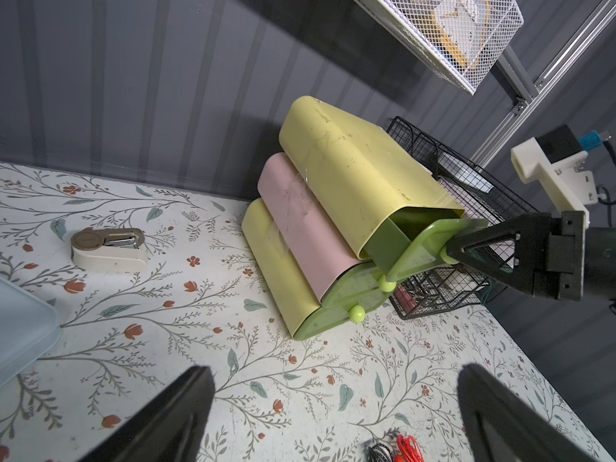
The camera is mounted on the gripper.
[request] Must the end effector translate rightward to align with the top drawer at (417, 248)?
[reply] yes
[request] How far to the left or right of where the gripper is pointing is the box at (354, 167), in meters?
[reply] right 0.023 m
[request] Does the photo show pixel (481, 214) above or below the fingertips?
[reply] above
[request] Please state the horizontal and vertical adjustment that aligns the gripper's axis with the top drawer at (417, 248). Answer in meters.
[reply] right 0.076 m; down 0.029 m
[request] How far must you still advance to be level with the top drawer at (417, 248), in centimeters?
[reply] approx. 13.6 cm
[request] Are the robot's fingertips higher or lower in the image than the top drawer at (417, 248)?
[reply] lower
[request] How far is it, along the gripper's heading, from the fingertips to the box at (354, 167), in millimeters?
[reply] approx. 193 mm
